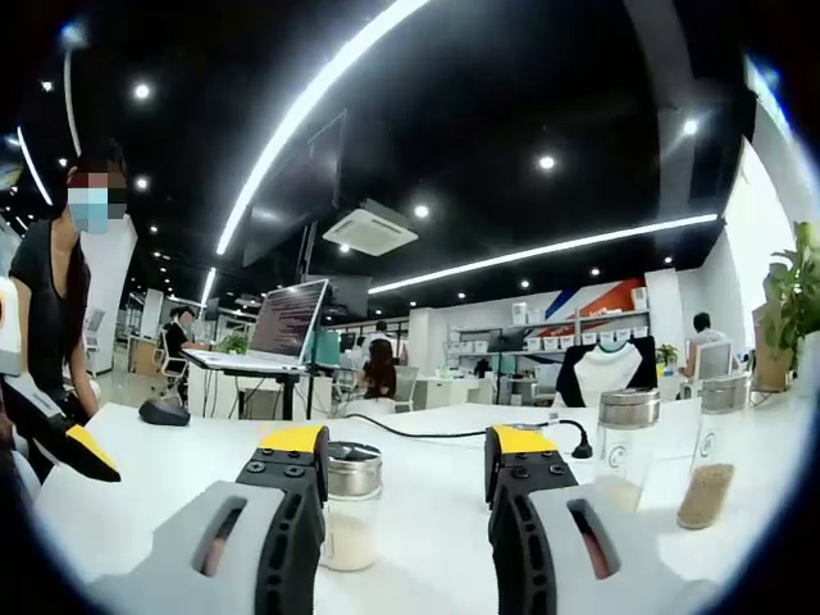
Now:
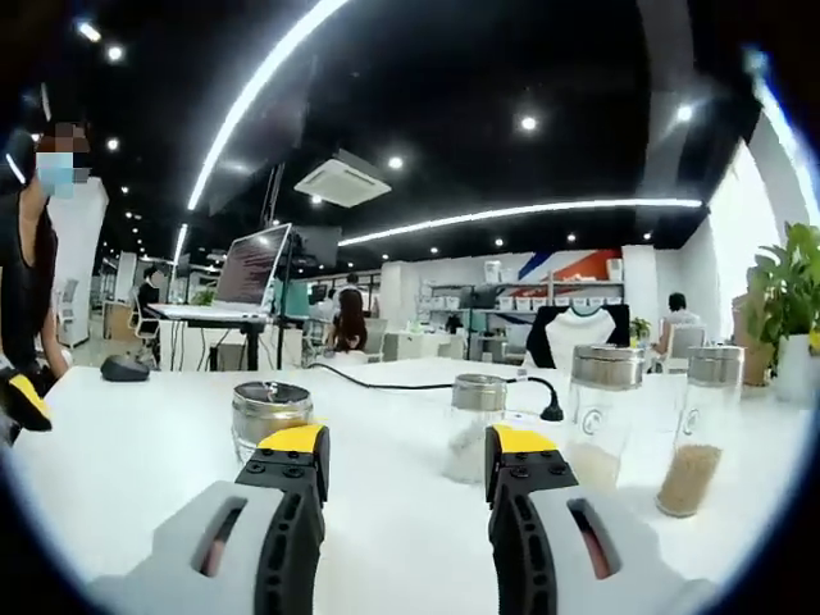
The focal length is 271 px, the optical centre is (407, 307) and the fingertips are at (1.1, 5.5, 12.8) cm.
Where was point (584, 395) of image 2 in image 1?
[610, 434]
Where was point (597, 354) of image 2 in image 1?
[619, 400]
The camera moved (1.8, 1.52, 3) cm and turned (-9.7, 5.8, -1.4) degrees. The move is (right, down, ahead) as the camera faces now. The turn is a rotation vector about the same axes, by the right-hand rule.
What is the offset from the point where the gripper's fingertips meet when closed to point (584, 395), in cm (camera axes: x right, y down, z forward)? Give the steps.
Same point in image 1: (610, 434)
Lens distortion: too large to triangulate
Depth by eye ~ 13.5 cm
Right of the camera ~ 11.0 cm
Down from the camera ~ 5.4 cm
From the fingertips = (right, down, depth) - fingertips = (11.0, 5.4, 13.5) - (1.1, 5.5, 12.8) = (9.9, -0.1, 0.7) cm
Between the fingers? no
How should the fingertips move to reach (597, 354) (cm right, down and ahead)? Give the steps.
Same point in image 1: (619, 400)
Lens distortion: too large to triangulate
Depth by eye ~ 13.3 cm
Right of the camera ~ 11.5 cm
Down from the camera ~ 2.8 cm
From the fingertips = (right, down, depth) - fingertips = (11.5, 2.8, 13.3) - (1.1, 5.5, 12.8) = (10.4, -2.7, 0.5) cm
Between the fingers? no
